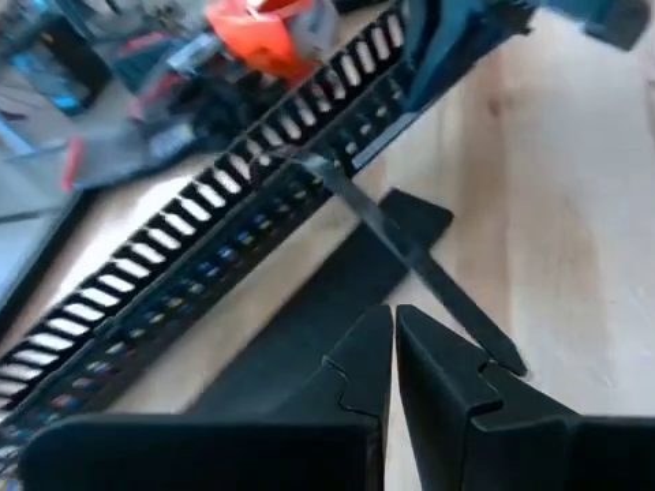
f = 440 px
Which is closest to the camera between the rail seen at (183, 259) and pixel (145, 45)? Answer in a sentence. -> Of the rail seen at (183, 259) and pixel (145, 45), the lower depth value goes to the rail seen at (183, 259).
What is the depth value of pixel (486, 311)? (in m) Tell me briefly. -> Pixel (486, 311) lies at roughly 0.226 m from the camera.
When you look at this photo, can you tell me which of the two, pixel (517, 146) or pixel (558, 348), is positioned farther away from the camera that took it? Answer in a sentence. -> Of pixel (517, 146) and pixel (558, 348), the more distant from the viewpoint is pixel (517, 146).
